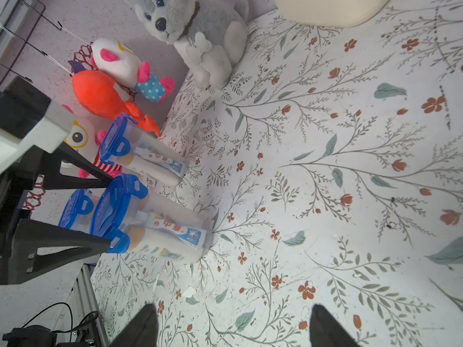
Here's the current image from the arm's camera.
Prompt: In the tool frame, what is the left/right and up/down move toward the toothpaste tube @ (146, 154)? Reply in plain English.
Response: The sideways and vertical offset from the gripper's axis to the toothpaste tube @ (146, 154) is 17 cm to the left and 5 cm down.

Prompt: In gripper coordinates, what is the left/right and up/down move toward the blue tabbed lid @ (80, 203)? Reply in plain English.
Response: It's 27 cm to the left and 12 cm down in the gripper's frame.

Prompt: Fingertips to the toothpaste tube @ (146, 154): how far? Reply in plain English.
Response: The toothpaste tube @ (146, 154) is 39 cm away.

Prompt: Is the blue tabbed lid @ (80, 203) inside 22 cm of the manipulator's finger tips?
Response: no

